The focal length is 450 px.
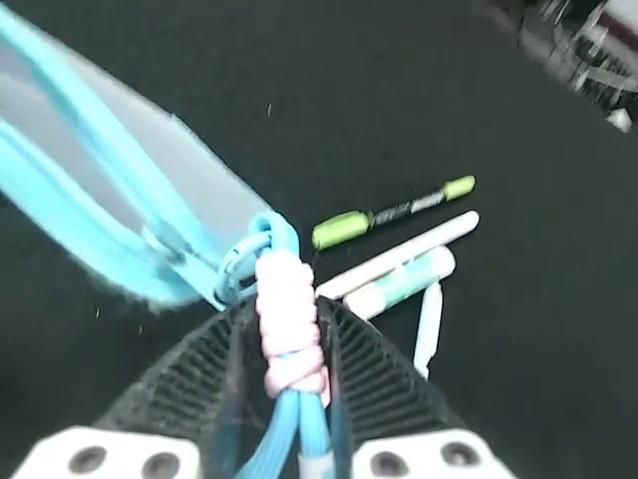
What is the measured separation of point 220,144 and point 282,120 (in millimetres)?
51

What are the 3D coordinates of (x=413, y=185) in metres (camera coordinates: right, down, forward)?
(0.067, -0.043, 0.350)

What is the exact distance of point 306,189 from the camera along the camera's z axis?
32.9 centimetres

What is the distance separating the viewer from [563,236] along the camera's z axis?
1.205 ft

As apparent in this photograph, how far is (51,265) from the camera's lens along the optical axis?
277 millimetres

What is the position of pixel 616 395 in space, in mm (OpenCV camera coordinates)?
(218, 117, 338)

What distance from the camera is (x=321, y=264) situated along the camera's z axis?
317 millimetres

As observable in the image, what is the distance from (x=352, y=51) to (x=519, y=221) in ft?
0.638

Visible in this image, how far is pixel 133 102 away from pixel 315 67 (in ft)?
0.461

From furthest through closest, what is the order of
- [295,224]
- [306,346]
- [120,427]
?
[295,224], [306,346], [120,427]

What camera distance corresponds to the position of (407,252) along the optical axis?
0.324 meters

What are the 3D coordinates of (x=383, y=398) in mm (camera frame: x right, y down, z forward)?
(12, 33, 93)

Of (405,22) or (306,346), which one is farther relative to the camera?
(405,22)

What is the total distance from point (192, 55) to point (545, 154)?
0.300 metres

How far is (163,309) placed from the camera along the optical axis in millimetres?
285

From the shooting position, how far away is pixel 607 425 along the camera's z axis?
33.0cm

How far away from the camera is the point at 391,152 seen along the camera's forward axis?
354 millimetres

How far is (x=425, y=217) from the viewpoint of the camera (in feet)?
1.129

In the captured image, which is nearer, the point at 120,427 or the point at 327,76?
the point at 120,427

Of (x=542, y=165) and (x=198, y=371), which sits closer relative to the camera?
(x=198, y=371)

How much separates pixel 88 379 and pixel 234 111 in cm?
20.4

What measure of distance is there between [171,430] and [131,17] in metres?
0.346

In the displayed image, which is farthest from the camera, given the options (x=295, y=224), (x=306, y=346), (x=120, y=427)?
(x=295, y=224)
